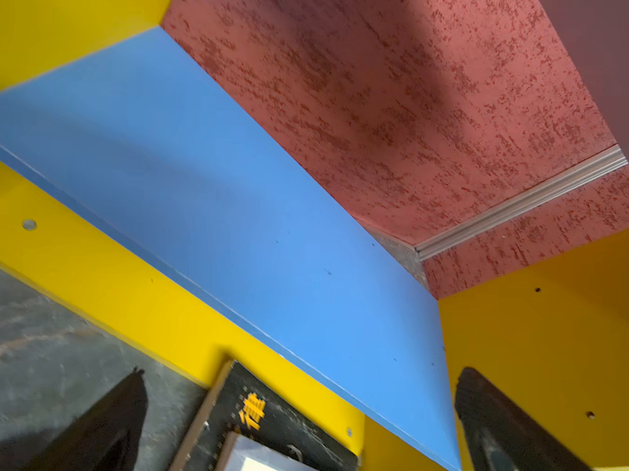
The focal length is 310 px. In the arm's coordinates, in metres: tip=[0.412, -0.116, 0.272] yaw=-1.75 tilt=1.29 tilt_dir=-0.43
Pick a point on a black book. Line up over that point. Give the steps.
Black book: pixel (241, 407)
Spot straight below the gripper: (149, 438)
Offset right in the image: about 0.126 m
Offset up in the image: about 0.047 m
Image right, in the arm's axes = (cos(yaw), sin(yaw)) = (cos(-1.75), sin(-1.75)) = (-0.178, -0.984)
Image up, in the arm's axes = (-sin(yaw), cos(yaw)) = (0.984, -0.178)
Move = offset right * image right + offset up * image up = 0.126 * (-0.178, -0.984) + 0.047 * (0.984, -0.178) = (0.024, -0.132) m
New position = tip + move = (0.412, -0.116) + (0.024, -0.132) = (0.436, -0.248) m
Distance to move = sqrt(0.024^2 + (-0.132)^2) = 0.134 m
Lined up before moving (within 0.02 m)? 0.134 >= 0.02, so no
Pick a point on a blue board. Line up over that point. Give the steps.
Blue board: pixel (124, 132)
Spot straight below the gripper: (149, 438)
Offset right in the image: about -0.074 m
Offset up in the image: about 0.168 m
Image right, in the arm's axes = (cos(yaw), sin(yaw)) = (cos(-1.75), sin(-1.75)) = (-0.178, -0.984)
Image up, in the arm's axes = (-sin(yaw), cos(yaw)) = (0.984, -0.178)
Move = offset right * image right + offset up * image up = -0.074 * (-0.178, -0.984) + 0.168 * (0.984, -0.178) = (0.178, 0.043) m
New position = tip + move = (0.412, -0.116) + (0.178, 0.043) = (0.590, -0.073) m
Distance to move = sqrt(0.178^2 + 0.043^2) = 0.183 m
Lined up before moving (within 0.02 m)? 0.183 >= 0.02, so no
